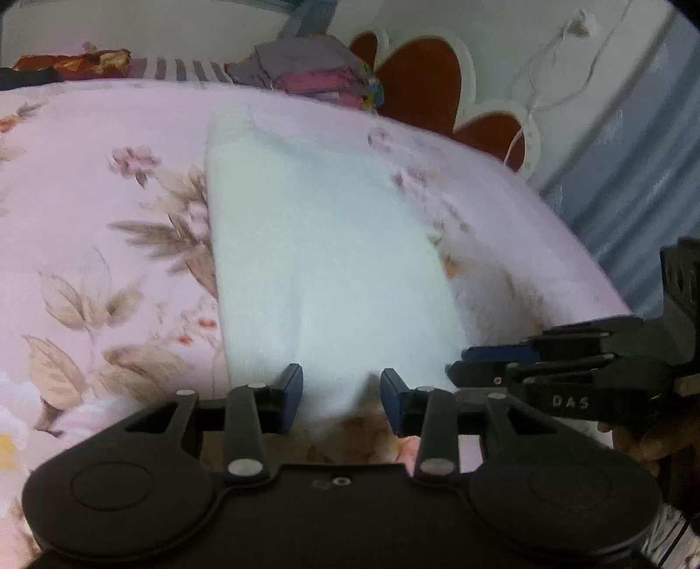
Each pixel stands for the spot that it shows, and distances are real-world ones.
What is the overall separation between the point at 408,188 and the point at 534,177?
807 millimetres

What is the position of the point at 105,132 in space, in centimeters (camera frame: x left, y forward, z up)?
(21.4, 19.3, 14.2)

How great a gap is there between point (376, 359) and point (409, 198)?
239 mm

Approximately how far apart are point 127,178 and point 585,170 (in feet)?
3.41

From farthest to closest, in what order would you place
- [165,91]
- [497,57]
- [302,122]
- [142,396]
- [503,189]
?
1. [497,57]
2. [503,189]
3. [302,122]
4. [165,91]
5. [142,396]

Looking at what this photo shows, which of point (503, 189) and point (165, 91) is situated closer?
point (165, 91)

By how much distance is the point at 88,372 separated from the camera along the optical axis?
103 millimetres

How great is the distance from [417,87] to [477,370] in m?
1.35

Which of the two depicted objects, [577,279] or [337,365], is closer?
[337,365]

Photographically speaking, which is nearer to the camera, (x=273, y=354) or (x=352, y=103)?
(x=273, y=354)

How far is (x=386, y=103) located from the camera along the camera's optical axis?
128.5 centimetres

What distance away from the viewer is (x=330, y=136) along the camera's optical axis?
1.216 ft

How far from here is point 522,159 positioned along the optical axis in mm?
891

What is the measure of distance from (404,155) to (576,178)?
665mm

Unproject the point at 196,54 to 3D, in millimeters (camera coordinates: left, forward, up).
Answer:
(745, 1106, 1166)

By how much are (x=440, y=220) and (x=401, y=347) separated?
21.9 cm

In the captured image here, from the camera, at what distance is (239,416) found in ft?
0.27

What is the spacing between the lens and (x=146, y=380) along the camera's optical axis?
0.386 feet

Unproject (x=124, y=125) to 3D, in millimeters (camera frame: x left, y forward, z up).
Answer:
(207, 211, 155)

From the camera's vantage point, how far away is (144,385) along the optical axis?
0.380 ft

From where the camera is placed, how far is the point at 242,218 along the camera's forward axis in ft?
0.61

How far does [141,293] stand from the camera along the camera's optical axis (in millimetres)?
140

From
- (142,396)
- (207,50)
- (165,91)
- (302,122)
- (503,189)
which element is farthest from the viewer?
(207,50)
